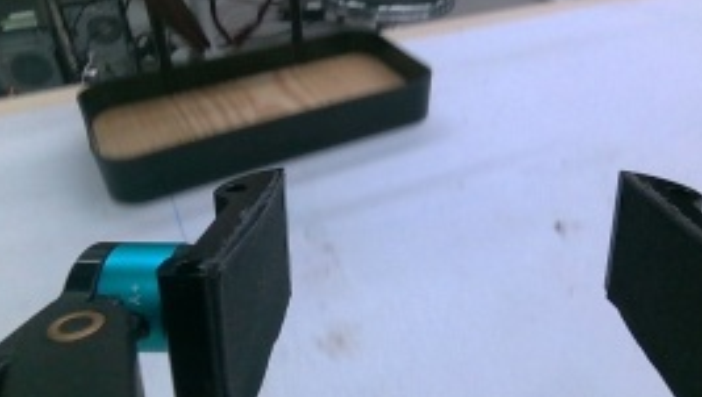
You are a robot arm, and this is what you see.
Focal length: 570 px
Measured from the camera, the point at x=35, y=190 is 321 mm away.
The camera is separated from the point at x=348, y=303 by 247 mm.
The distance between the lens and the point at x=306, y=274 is 262 mm.
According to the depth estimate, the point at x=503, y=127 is 356 mm from the camera.
